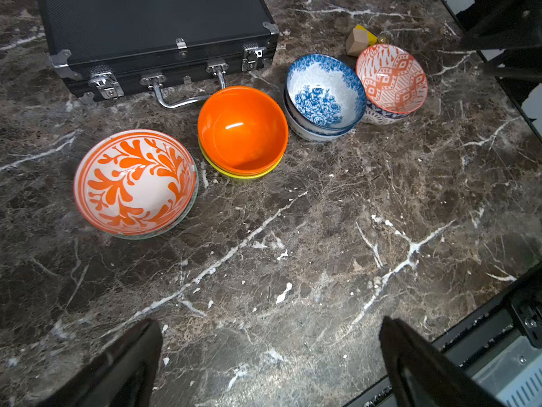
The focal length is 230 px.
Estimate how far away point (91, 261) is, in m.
0.267
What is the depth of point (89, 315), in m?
0.252
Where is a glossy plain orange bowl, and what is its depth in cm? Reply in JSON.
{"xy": [242, 123], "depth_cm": 31.7}
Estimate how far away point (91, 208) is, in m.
0.225
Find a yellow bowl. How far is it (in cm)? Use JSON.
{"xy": [231, 175], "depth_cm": 27.4}
